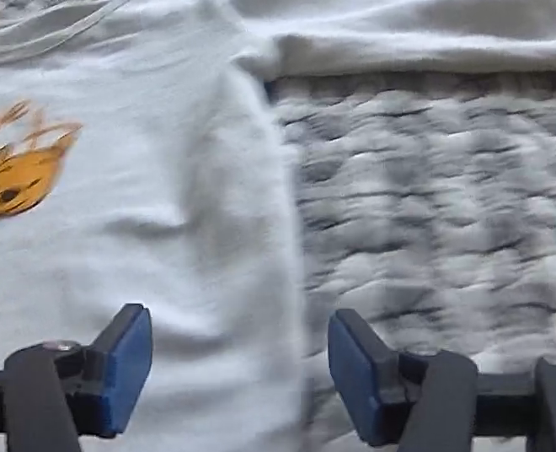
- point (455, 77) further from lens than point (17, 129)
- no
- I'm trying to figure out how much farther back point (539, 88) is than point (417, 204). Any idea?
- 3.8 cm
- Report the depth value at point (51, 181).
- 26.3 cm
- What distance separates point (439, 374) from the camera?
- 9.4 cm
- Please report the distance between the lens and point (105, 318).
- 19.7 cm
